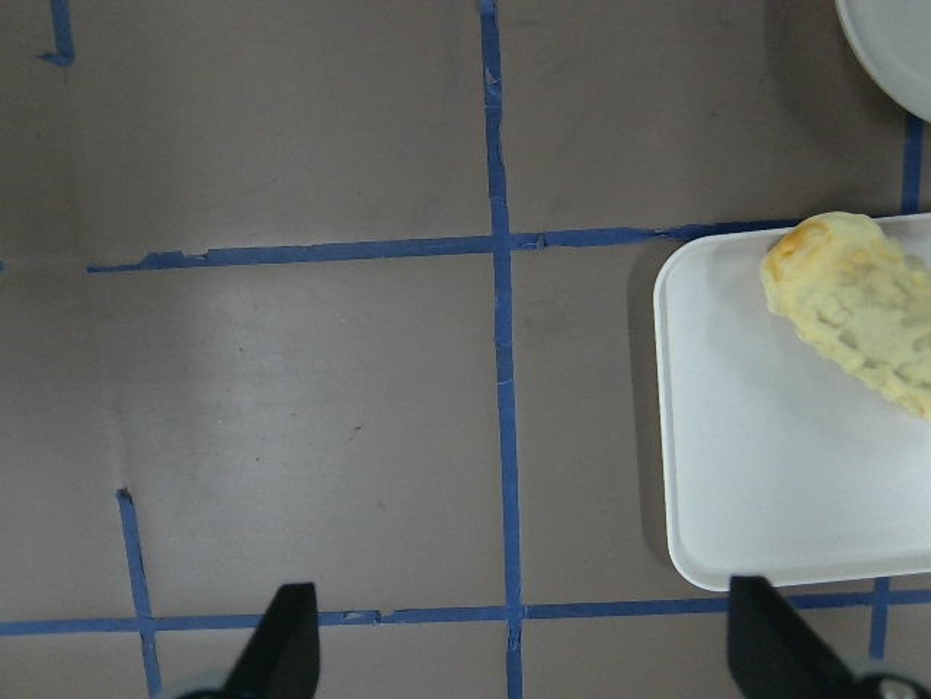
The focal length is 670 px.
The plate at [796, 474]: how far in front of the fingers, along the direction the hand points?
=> ~0.254 m
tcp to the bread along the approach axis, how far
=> ~0.200 m
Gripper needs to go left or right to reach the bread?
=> right
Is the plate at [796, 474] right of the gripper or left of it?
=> right
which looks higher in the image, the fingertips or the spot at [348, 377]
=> the spot at [348, 377]
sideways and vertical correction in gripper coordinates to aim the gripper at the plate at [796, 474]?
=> right 0.191 m, down 0.043 m
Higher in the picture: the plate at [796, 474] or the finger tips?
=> the plate at [796, 474]
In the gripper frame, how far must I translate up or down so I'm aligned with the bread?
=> up 0.067 m
